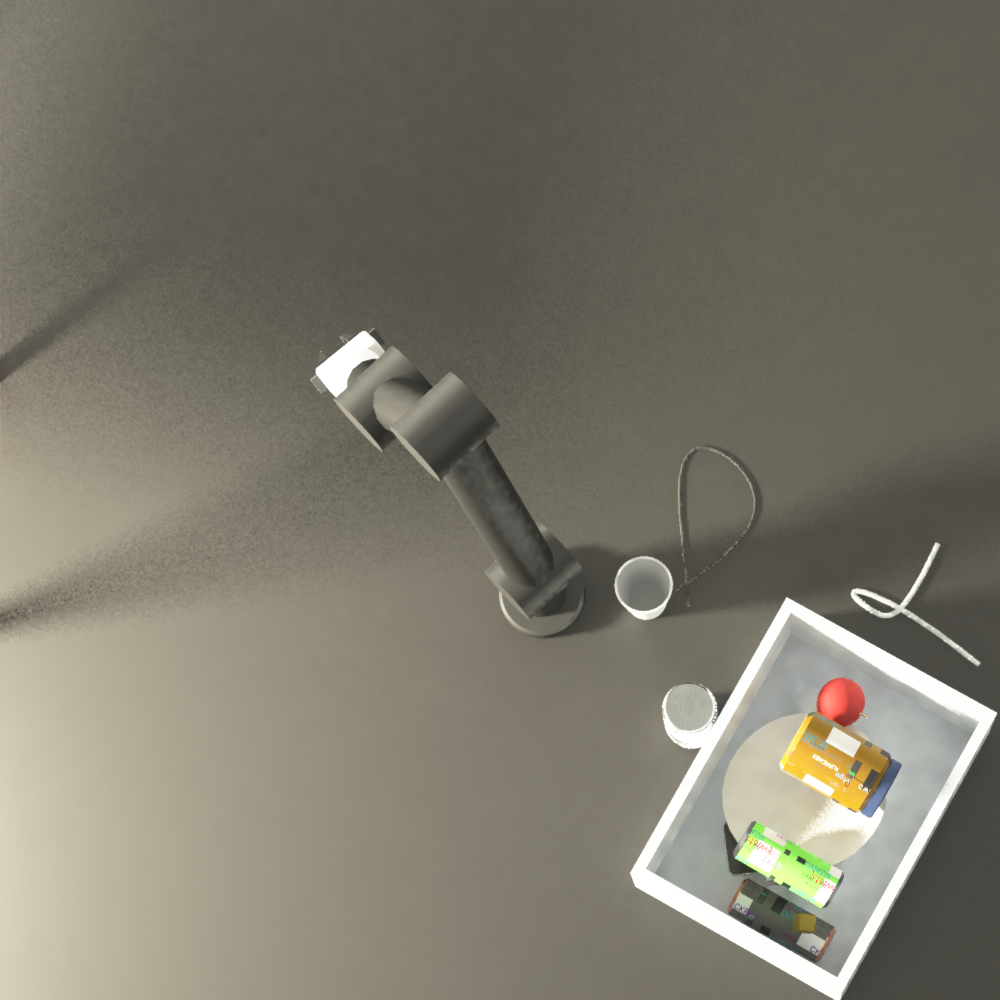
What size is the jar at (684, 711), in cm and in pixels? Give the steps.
Actual size ~ 7.0 cm
Edges: (664, 700), (712, 727)
Apparent size = sqrt((712 - 664)**2 + (727 - 700)**2) = 55 px
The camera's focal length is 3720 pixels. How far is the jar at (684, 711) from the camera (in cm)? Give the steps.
Distance from the camera = focal length * actual size / apparent size = 3720 * 7.0 / 55 = 473.5 cm
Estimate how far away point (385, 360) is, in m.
4.34
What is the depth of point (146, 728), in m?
4.91
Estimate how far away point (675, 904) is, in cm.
473.3
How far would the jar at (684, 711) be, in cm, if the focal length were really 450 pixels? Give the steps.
Distance from the camera = focal length * actual size / apparent size = 450 * 7.0 / 55 = 57.3 cm
